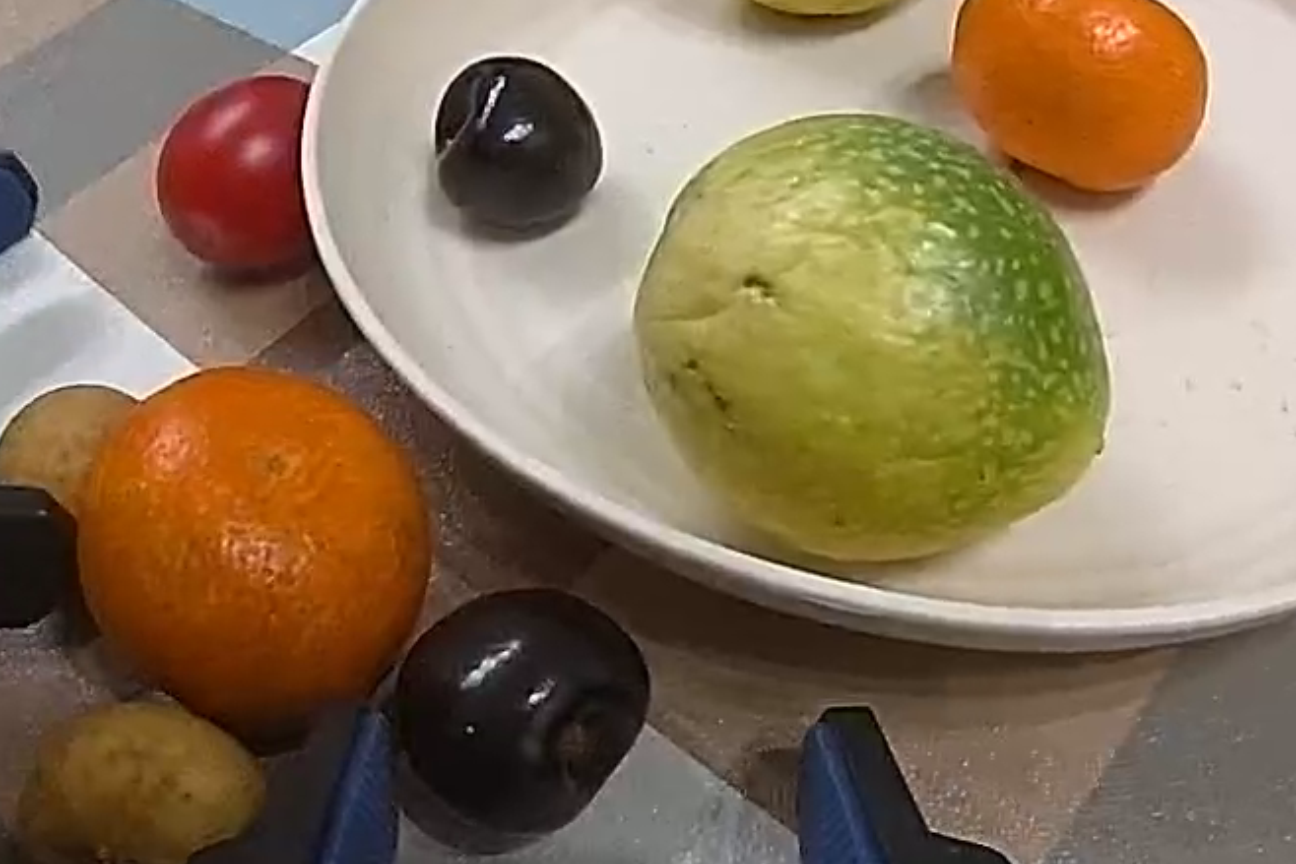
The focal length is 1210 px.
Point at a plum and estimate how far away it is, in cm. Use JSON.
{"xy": [520, 715], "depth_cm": 12.1}
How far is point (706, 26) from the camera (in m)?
0.238
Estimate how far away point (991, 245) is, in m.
0.124
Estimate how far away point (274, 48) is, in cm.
25.4
